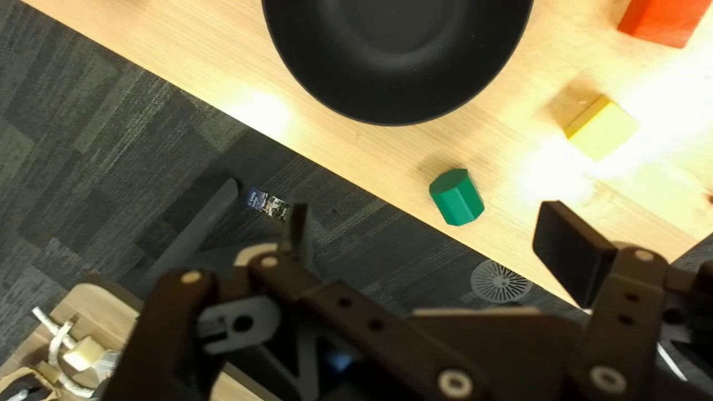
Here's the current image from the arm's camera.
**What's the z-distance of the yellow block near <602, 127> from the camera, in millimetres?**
Around 308 millimetres.

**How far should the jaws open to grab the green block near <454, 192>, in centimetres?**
Best guess: 3.6 centimetres.

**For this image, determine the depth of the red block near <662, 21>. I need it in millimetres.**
273 millimetres, roughly.

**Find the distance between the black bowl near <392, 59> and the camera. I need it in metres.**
It's roughly 0.332 metres from the lens.

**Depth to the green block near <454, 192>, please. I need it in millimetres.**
The green block near <454, 192> sits about 348 millimetres away.

